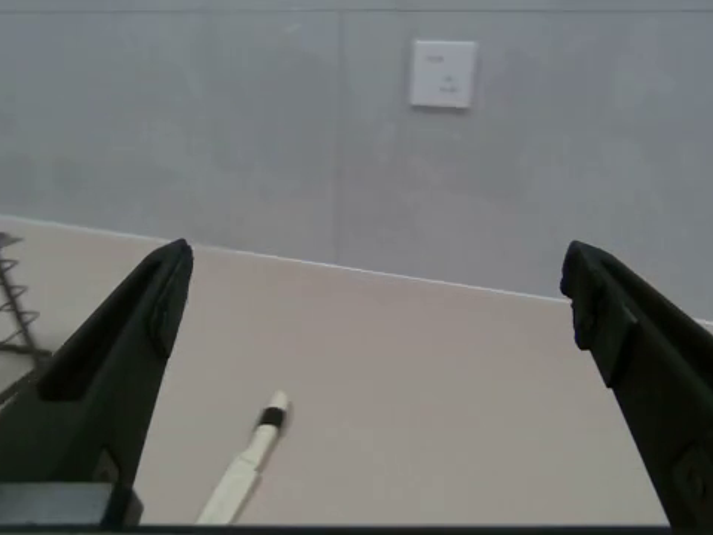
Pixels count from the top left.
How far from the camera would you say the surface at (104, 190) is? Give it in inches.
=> 35.6 in
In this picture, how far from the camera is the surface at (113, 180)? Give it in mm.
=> 897 mm
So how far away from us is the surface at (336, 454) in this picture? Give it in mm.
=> 434 mm
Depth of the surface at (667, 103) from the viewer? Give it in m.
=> 0.609 m
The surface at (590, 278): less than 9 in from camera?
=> yep
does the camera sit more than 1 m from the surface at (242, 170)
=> nope
